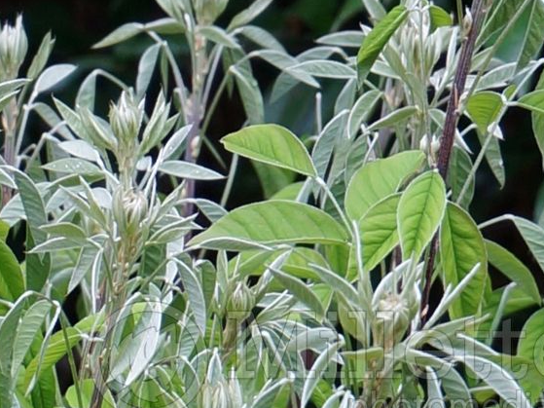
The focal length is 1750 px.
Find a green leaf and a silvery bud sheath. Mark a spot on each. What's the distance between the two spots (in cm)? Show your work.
Green leaf: pixel (272, 227), depth: about 54.9 cm
Silvery bud sheath: pixel (221, 403), depth: about 52.0 cm
Offset in the image plane: about 5.6 cm
Depth offset = 54.9 - 52.0 = 2.9 cm
Total distance = sqrt(offset in the image plane^2 + depth offset^2) = sqrt(5.6^2 + 2.9^2) = 6.3 cm
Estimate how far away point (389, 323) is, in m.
0.509
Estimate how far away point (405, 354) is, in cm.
50.8
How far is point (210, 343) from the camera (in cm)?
56.9
